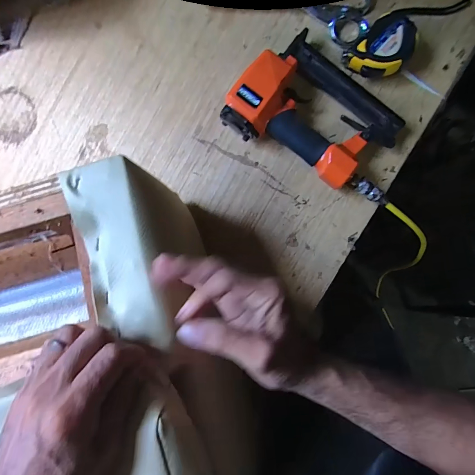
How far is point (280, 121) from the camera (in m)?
0.395
